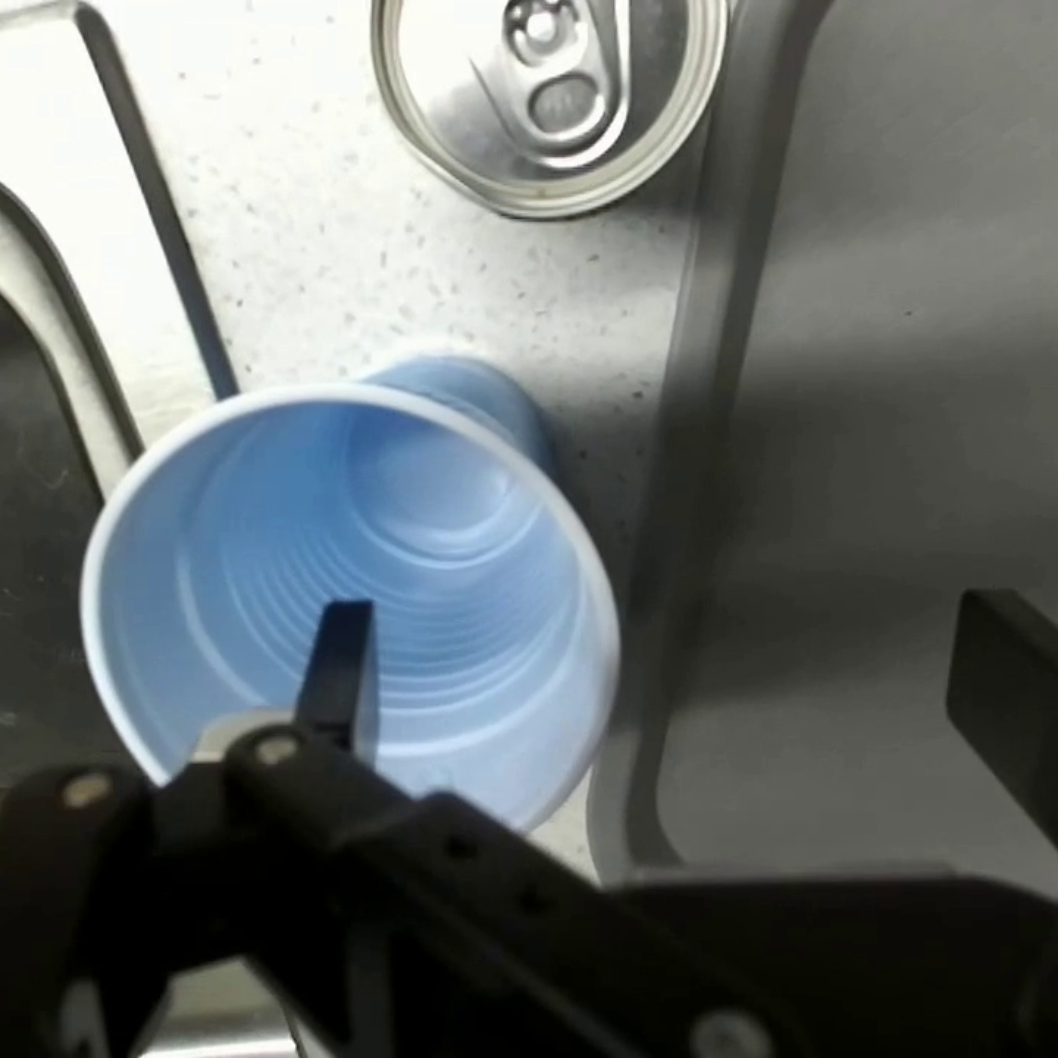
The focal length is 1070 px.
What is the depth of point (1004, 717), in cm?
14.8
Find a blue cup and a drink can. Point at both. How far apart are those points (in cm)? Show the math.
Blue cup: pixel (454, 617), depth ≈ 27.1 cm
Drink can: pixel (469, 132), depth ≈ 16.6 cm
Offset in the image plane ≈ 8.5 cm
Depth offset = 27.1 - 16.6 = 10.5 cm
Straight-line distance = √(offset in the image plane² + depth offset²) = √(8.5² + 10.5²) = 13.5 cm
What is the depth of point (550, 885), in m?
0.087
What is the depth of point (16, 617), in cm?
46.9
